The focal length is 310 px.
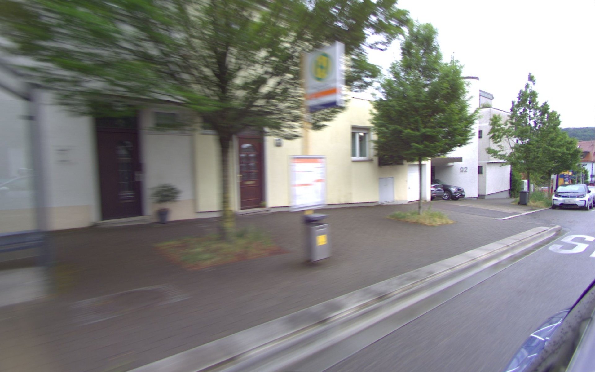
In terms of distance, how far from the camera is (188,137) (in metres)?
8.88

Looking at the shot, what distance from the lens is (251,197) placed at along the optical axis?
10392 mm

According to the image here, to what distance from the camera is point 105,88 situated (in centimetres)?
381

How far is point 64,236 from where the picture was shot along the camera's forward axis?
6462mm

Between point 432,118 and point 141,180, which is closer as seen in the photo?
point 141,180

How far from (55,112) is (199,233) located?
4116 mm

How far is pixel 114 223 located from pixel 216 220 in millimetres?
2543

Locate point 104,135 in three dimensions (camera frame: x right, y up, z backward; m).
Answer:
(-4.63, 1.10, -7.53)

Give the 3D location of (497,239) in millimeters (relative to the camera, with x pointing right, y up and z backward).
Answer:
(4916, -1312, -7398)

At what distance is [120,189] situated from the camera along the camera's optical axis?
7817mm

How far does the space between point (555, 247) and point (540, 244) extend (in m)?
0.40

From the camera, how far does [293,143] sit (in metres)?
11.3

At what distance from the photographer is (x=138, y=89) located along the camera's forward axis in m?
3.73

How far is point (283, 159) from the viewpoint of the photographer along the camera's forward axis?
11050 millimetres

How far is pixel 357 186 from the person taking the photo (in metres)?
13.8

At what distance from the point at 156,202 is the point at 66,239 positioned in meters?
2.19

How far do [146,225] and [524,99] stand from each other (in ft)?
74.3

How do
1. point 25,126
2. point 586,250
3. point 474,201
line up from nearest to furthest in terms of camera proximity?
point 25,126 < point 586,250 < point 474,201

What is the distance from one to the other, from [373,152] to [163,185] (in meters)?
9.81

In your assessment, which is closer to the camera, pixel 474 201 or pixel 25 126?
pixel 25 126

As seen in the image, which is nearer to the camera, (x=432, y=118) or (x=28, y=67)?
(x=28, y=67)

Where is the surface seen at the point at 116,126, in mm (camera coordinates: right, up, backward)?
(-4443, 1353, -7726)

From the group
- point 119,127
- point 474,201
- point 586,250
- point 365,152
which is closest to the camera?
point 586,250
